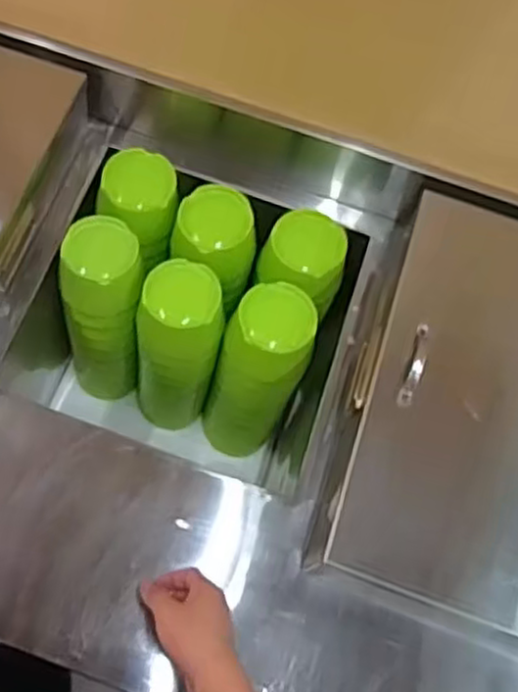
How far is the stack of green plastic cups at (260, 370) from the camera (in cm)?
97.6
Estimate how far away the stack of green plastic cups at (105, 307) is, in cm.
99.1
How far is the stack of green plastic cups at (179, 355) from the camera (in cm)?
98.0
